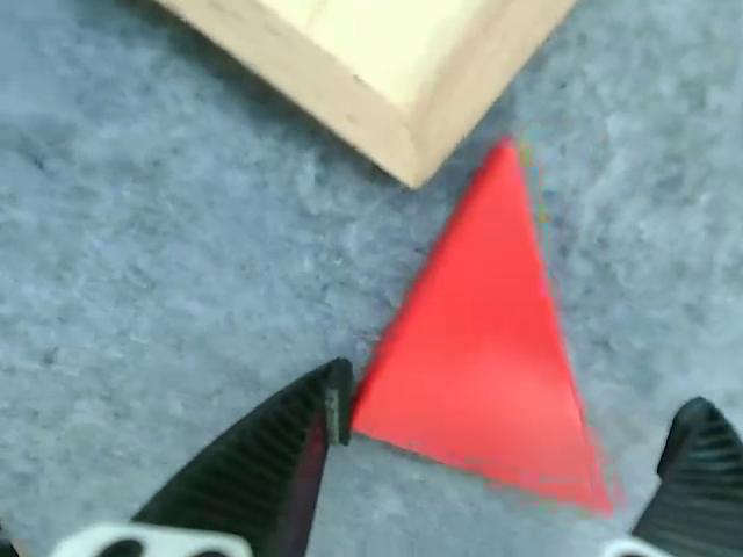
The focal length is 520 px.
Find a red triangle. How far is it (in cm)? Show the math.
Position in the image: (468, 388)
Endpoints: (367, 376), (558, 326)
Span in pixels = sqrt((558 - 367)**2 + (376 - 326)**2) = 197 px
Real span ~ 4.1 cm
Depth = focal length * real span / span in pixels = 520 * 4.1 / 197 = 10.8 cm
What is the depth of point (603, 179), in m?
0.10
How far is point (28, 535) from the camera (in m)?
0.14
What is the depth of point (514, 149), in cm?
9.5
